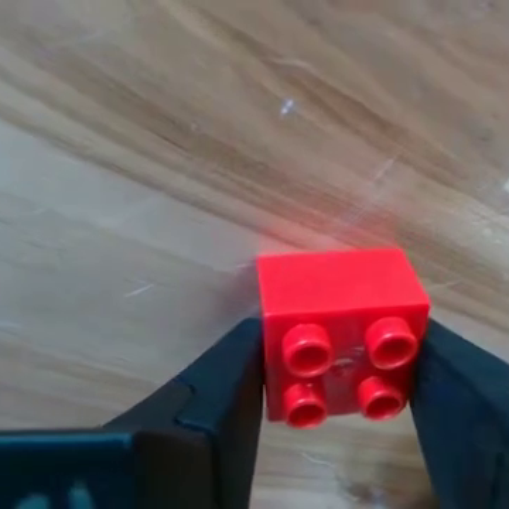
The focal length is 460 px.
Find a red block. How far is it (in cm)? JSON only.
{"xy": [345, 301], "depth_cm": 8.7}
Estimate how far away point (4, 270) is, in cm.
9.3
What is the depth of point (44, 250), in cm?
9.2
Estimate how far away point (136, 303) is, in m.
0.101
